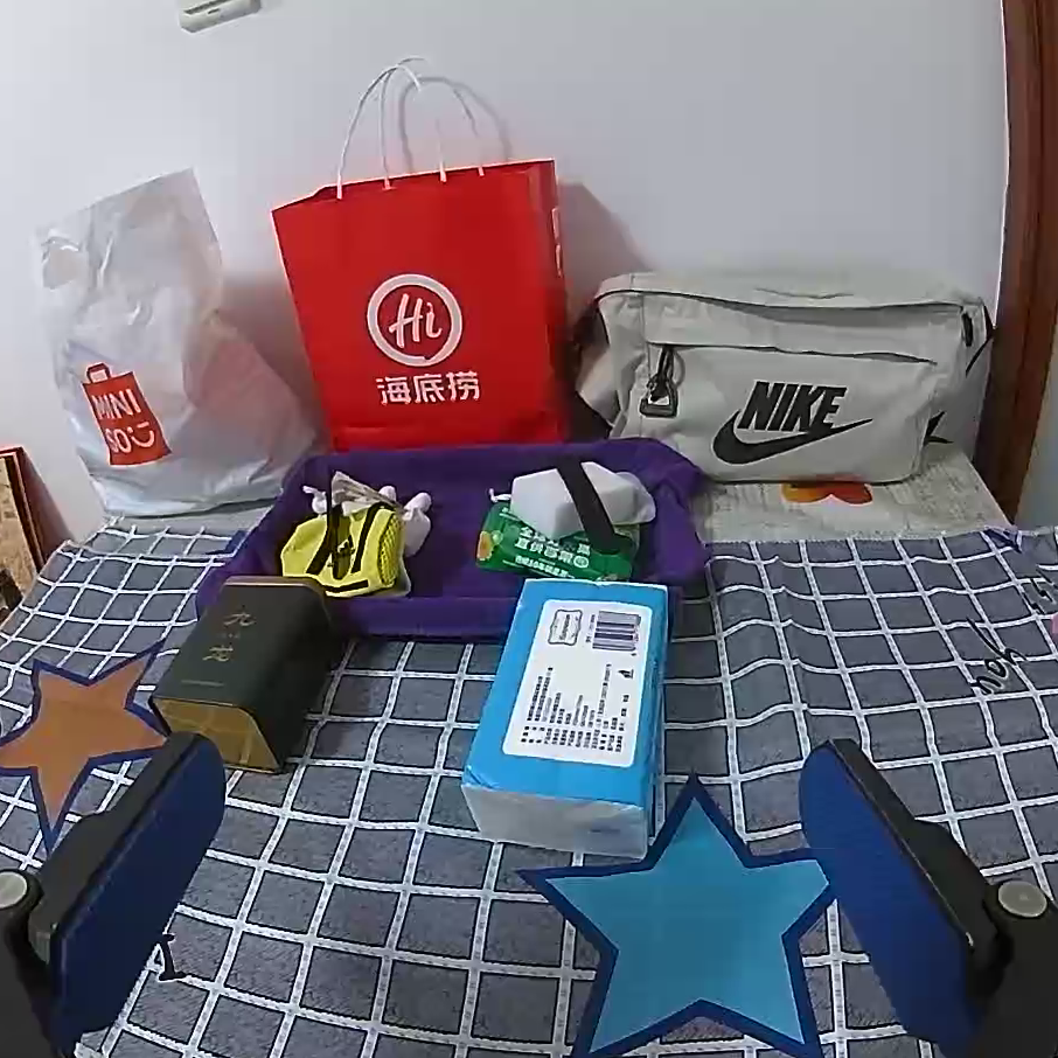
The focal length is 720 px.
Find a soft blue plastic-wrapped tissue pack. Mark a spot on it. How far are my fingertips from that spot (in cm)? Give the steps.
Where the fingertips would meet: pixel (519, 738), depth ~ 12.9 cm
Soft blue plastic-wrapped tissue pack: pixel (572, 710), depth ~ 36.0 cm
Forward = object depth - fingertip depth = 36.0 - 12.9 = 23.1 cm
Right of the fingertips ~ 2.9 cm
Down from the fingertips ~ 5.1 cm
Total distance = sqrt(forward**2 + right**2 + down**2) = sqrt(23.1**2 + 2.9**2 + 5.1**2) = 23.8 cm
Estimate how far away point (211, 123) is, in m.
0.61
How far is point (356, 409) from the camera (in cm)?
66.6
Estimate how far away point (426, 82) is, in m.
0.58
